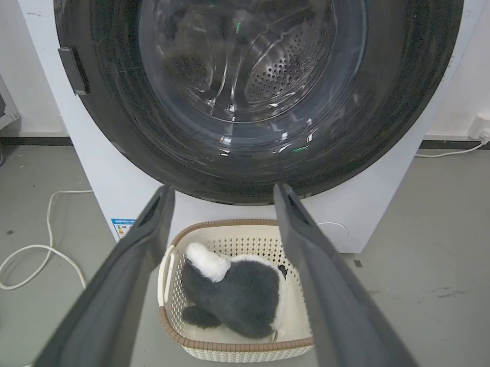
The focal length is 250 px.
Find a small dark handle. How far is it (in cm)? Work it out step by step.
Position in the image: (72, 69)
Endpoints: (66, 47), (83, 95)
Apparent span = √((83 − 66)² + (95 − 47)²) = 51 px
Real span ≈ 6.2 cm
Depth = focal length × real span / apparent span = 250 × 6.2 / 51 = 30.4 cm
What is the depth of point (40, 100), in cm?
96.6
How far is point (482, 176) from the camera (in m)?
0.876
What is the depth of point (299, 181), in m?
0.410
